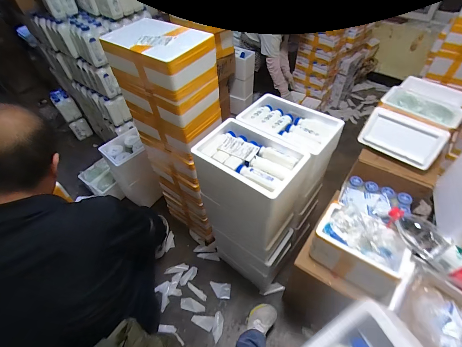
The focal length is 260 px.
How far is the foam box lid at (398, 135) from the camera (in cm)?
94.8
